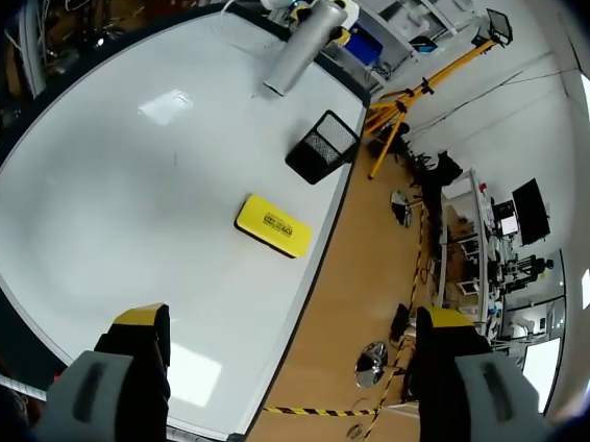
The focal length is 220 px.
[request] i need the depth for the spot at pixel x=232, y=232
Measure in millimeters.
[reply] Roughly 297 mm from the viewpoint.
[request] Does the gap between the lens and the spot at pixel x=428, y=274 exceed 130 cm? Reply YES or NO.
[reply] YES
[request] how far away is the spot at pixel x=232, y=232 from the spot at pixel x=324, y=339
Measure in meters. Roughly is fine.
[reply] Around 1.20 m.
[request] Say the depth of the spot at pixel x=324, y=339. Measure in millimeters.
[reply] 1214 mm, roughly.
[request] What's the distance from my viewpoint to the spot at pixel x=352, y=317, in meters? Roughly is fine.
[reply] It's about 1.36 m away.
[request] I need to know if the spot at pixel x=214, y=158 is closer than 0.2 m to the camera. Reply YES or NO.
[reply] NO
